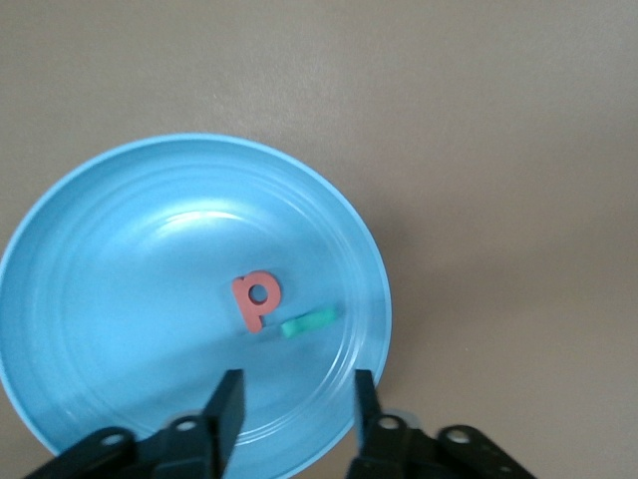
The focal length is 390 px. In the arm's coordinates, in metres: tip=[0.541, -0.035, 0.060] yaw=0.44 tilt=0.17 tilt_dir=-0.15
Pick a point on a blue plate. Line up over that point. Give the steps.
Blue plate: pixel (123, 324)
Going straight down, the gripper lands at: (289, 334)
Offset right in the image ≈ -0.091 m
Offset up in the image ≈ 0.012 m
Image right, in the arm's axes = (cos(yaw), sin(yaw)) = (cos(0.44), sin(0.44)) = (0.905, 0.426)
Image up, in the arm's axes = (-sin(yaw), cos(yaw)) = (-0.426, 0.905)
Move = offset right × image right + offset up × image up = -0.091 × (0.905, 0.426) + 0.012 × (-0.426, 0.905) = (-0.087, -0.028) m
New position = tip + move = (0.541, -0.035) + (-0.087, -0.028) = (0.454, -0.063) m
Length of the move = √((-0.087)² + (-0.028)²) = 0.091 m
Already lined up (within 0.02 m)? 0.091 ≥ 0.02, so no
